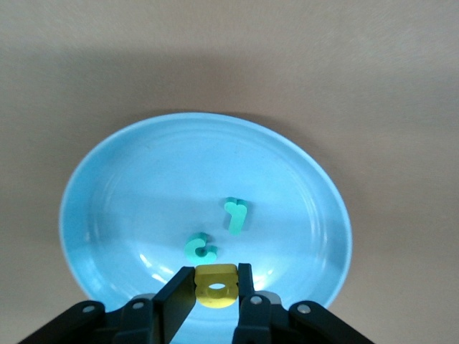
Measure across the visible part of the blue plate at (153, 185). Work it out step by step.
Physical span ~ 18.1 cm
Edges: (60, 212), (345, 209)
Span in the image = sqrt((345 - 60)**2 + (212 - 209)**2) = 285 px
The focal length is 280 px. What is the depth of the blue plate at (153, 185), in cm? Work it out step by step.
Distance = focal length * physical span / span in the image = 280 * 18.1 / 285 = 17.8 cm
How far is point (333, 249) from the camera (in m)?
0.195
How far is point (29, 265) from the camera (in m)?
0.234
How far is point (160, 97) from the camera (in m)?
0.174
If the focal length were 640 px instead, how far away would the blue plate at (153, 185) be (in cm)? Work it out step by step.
Distance = focal length * physical span / span in the image = 640 * 18.1 / 285 = 40.6 cm
